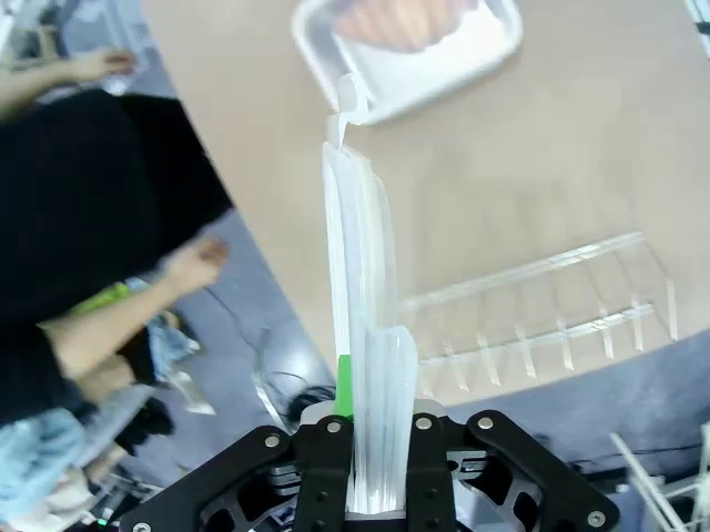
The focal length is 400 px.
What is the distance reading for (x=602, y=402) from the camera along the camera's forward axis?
1.338 m

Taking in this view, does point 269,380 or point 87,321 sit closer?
point 87,321

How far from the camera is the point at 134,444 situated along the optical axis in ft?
7.805

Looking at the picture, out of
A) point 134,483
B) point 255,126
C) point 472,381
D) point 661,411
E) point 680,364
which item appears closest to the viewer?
point 255,126

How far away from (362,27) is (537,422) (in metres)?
1.646

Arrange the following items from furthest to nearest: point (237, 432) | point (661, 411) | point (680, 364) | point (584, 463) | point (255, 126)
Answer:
point (237, 432)
point (584, 463)
point (661, 411)
point (680, 364)
point (255, 126)

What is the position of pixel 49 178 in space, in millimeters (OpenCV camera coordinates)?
(-424, -123, 430)

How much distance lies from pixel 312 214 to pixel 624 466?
186.2 centimetres

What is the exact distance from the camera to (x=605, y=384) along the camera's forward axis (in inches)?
51.50

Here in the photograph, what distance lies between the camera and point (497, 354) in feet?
1.528

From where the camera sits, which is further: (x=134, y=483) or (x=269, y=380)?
(x=134, y=483)

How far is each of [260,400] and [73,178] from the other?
1.847 m

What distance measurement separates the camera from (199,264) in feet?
2.206

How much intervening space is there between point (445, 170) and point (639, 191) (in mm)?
210

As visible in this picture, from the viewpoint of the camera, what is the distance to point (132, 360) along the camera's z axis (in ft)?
5.540

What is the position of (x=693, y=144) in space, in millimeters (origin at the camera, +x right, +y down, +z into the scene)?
(344, -126, 290)

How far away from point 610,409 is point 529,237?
1401 mm

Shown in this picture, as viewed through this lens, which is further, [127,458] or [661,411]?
[127,458]

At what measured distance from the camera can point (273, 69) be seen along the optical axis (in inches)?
16.44

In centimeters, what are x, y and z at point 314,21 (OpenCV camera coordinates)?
(-4.0, -23.4, 33.1)

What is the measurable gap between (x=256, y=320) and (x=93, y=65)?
55.24 inches

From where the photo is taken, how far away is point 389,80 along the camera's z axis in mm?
381

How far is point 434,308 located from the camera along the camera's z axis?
18.66 inches
